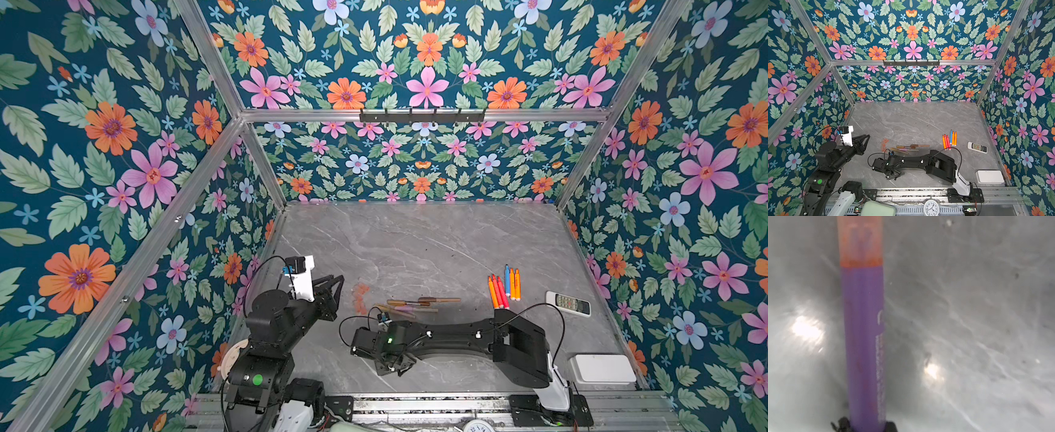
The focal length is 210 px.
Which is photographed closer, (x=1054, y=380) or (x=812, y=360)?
(x=812, y=360)

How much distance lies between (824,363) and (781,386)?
25 millimetres

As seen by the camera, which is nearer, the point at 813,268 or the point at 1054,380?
the point at 813,268

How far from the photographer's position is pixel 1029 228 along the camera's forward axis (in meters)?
0.095

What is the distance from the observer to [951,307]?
0.098 m

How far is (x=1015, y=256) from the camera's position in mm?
97

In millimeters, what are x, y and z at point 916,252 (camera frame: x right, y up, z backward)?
(1, 28, -88)

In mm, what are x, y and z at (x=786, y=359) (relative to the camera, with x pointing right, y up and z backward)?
(-60, -16, -89)

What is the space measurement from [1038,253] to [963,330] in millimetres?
42

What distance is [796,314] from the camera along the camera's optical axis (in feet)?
0.277

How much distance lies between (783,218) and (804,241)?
0.040 ft

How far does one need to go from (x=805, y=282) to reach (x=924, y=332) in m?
0.057

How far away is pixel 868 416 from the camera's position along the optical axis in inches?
3.08

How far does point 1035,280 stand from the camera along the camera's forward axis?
102 millimetres

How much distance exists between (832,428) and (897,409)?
36 mm

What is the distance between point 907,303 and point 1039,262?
5.7 centimetres

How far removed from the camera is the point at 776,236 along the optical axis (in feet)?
0.245

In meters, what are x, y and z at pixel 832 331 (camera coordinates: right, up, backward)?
(-0.036, -0.003, -0.090)

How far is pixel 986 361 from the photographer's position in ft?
0.355

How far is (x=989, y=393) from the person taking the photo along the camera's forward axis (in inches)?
4.48
